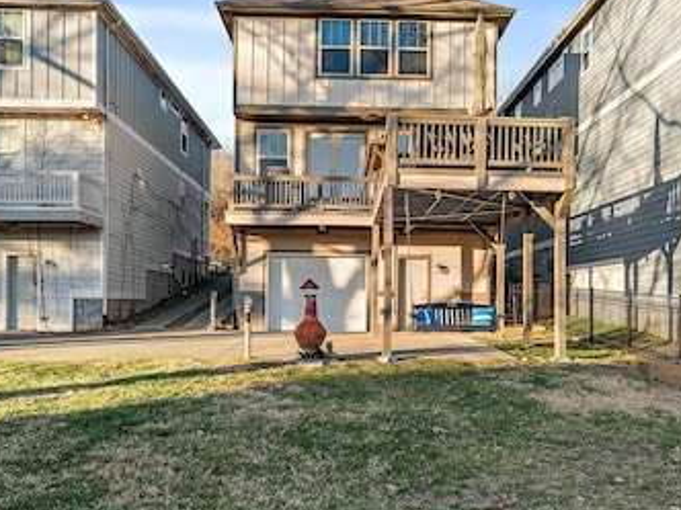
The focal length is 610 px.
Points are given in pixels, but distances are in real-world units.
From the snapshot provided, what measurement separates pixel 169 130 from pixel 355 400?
59.6 ft

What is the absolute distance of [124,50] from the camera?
18.4m

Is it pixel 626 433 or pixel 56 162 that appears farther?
pixel 56 162

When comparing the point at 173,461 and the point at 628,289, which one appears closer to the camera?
the point at 173,461

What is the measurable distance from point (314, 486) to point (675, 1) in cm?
1400

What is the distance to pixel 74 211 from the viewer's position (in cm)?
1524

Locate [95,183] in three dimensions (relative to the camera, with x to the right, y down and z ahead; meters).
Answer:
(-6.29, -1.79, 16.31)

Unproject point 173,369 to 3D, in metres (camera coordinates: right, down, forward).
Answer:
(-2.60, 1.83, 9.57)

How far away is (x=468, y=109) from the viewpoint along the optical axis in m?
17.0

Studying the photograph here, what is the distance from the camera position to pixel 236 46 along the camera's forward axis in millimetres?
17063

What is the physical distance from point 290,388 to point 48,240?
1121cm

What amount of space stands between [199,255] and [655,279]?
2003 centimetres

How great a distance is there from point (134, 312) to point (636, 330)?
14.0m

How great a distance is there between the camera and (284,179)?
15999 mm

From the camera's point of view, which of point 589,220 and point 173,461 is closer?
point 173,461

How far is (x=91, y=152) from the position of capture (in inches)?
661

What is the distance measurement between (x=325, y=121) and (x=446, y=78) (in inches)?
137

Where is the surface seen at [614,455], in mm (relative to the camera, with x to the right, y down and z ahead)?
(2413, 1770, 5127)

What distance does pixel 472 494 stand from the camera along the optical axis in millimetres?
4279

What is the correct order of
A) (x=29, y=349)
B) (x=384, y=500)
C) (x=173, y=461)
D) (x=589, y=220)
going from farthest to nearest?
1. (x=589, y=220)
2. (x=29, y=349)
3. (x=173, y=461)
4. (x=384, y=500)

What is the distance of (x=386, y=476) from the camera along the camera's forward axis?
4.71 m

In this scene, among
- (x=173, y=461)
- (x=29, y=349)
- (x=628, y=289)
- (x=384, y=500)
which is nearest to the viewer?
(x=384, y=500)

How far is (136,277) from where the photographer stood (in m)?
19.1
